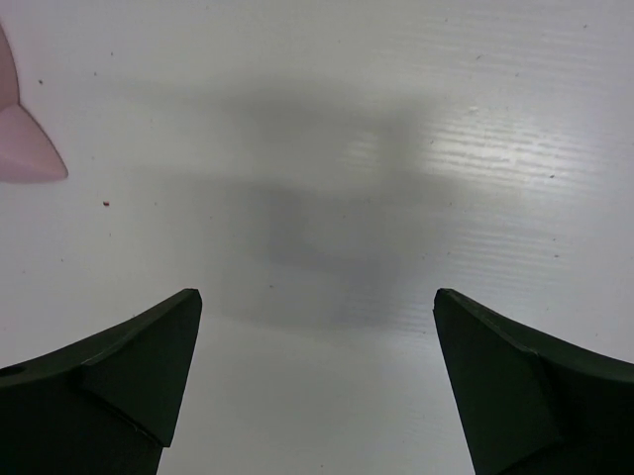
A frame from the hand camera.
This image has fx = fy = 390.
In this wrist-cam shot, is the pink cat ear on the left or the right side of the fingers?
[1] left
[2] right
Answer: [1] left
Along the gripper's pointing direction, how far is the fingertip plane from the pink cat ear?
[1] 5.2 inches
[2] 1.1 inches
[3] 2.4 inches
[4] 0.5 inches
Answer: [1] 5.2 inches
